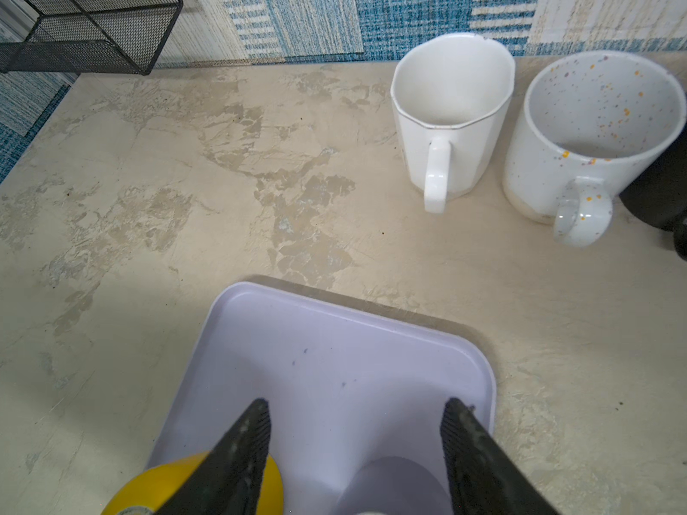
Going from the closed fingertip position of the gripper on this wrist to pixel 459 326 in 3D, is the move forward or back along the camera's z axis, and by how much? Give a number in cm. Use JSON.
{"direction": "forward", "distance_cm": 15.1}

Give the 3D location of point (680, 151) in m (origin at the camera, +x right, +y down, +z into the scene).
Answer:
(0.232, -0.069, 0.188)

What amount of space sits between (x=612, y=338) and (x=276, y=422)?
0.279m

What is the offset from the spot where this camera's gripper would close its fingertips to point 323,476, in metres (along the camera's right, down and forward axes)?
(-0.018, 0.114, 0.139)

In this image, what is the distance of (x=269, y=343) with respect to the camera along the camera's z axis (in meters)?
0.284

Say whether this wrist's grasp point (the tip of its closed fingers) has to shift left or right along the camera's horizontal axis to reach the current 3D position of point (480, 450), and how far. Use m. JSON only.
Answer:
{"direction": "right", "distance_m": 0.030}

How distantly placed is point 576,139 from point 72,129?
0.749 meters

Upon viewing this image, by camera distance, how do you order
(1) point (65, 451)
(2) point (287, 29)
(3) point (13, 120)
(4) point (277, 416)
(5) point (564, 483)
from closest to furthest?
(5) point (564, 483), (4) point (277, 416), (1) point (65, 451), (2) point (287, 29), (3) point (13, 120)

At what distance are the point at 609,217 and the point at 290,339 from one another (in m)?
0.257

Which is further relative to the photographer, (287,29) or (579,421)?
(287,29)

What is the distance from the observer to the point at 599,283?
0.750ft

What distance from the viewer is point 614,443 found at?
7.61 inches

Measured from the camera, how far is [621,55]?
189 millimetres

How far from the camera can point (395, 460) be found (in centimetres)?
22.2

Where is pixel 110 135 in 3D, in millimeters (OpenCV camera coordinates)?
(-382, -189, 492)

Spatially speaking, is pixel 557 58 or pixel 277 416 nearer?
pixel 277 416

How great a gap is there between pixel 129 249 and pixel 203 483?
0.406m

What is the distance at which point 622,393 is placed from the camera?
0.660ft

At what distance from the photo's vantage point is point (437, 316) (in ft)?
0.833

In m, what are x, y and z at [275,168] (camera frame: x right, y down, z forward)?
(-0.085, -0.105, 0.367)

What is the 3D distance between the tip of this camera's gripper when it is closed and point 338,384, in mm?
168

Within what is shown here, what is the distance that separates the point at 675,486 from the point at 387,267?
0.778 feet

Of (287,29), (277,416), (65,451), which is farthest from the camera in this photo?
(287,29)

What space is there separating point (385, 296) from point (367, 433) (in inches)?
4.22

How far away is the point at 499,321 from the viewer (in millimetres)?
239

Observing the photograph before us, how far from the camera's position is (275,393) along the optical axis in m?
0.267
